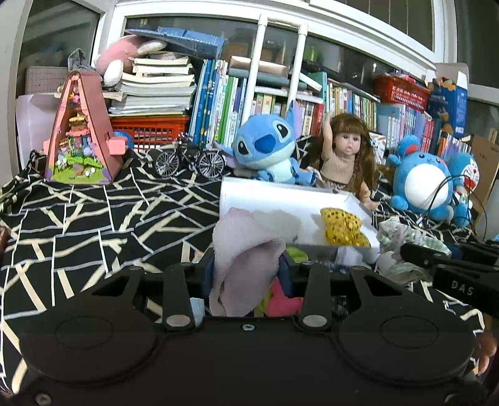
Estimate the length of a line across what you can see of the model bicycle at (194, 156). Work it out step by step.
Actual span ~ 16.1 cm
Edge pixels: (157, 156), (223, 156)
Apparent span = 223 - 157 = 66 px
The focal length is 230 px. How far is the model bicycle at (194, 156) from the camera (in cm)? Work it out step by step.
Distance = focal length * actual span / apparent span = 230 * 16.1 / 66 = 56.1 cm
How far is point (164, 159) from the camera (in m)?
0.514
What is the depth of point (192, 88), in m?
0.505
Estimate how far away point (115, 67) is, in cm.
43.6
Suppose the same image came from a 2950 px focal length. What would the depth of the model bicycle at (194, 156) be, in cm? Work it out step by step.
Distance = focal length * actual span / apparent span = 2950 * 16.1 / 66 = 719.6 cm
